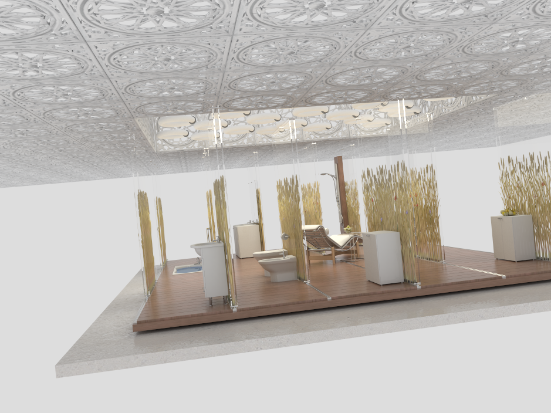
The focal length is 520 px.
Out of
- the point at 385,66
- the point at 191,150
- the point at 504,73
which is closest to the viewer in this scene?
the point at 385,66

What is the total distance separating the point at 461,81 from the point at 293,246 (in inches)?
143

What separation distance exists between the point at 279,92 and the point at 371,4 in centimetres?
304

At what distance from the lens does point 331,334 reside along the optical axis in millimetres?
5841

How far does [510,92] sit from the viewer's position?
8.85m

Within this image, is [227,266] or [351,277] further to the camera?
[351,277]

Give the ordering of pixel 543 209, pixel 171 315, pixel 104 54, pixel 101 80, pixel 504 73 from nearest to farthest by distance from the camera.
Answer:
pixel 104 54, pixel 101 80, pixel 171 315, pixel 504 73, pixel 543 209

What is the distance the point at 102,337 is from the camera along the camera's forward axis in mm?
6447

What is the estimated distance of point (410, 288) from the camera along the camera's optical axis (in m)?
7.02

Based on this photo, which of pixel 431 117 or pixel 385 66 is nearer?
pixel 385 66

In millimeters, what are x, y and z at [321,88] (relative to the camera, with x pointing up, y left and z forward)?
(1604, -623, 7111)

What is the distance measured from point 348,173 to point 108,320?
25.9 feet

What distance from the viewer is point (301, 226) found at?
27.1 ft

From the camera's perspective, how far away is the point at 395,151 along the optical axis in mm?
7295

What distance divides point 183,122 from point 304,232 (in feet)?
12.3

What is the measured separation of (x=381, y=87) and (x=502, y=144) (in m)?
2.95

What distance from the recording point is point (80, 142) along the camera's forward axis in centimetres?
989

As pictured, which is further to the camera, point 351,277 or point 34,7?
point 351,277

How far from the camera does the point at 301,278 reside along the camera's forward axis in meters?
8.36

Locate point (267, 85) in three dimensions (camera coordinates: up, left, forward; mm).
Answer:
(1551, 98, 6669)

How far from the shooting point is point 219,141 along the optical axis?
6.84 metres

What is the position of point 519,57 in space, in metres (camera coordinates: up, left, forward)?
(1.82, -2.98, 6.41)

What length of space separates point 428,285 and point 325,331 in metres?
1.98
